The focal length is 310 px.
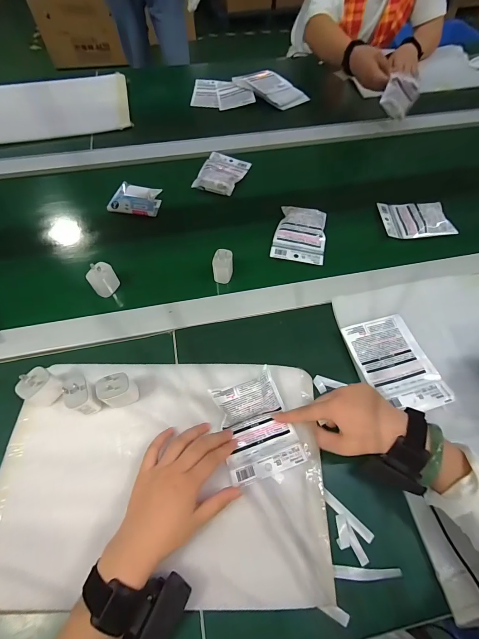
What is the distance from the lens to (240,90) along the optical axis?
82.8 cm

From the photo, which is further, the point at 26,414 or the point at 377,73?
the point at 377,73

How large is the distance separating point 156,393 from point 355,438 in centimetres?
26.8

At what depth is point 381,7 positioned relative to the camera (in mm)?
904

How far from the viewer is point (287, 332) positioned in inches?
19.85

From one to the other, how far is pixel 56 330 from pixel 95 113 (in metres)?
0.555

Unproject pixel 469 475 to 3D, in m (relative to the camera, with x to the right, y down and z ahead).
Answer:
(0.236, 0.159, 0.320)

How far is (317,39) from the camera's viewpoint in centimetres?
84.2

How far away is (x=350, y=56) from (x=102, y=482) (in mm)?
991

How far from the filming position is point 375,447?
0.350 meters

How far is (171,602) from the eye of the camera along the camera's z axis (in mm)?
318

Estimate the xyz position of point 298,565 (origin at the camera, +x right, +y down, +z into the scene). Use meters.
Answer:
(0.067, 0.276, 0.356)

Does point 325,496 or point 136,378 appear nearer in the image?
point 325,496

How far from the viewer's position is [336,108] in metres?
1.080

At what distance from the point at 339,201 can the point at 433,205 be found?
1.585 feet

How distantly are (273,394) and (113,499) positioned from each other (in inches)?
9.10

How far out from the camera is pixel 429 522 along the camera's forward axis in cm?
36.8

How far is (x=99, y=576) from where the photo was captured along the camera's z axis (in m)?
0.307

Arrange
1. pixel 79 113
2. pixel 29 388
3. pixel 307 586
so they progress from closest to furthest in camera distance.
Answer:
pixel 307 586 < pixel 29 388 < pixel 79 113

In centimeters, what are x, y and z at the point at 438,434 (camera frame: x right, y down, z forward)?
(21.9, 12.5, 34.0)

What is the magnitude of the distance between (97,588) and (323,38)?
1216 millimetres

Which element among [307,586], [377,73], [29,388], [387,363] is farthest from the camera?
[377,73]

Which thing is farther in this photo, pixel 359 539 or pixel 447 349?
pixel 447 349
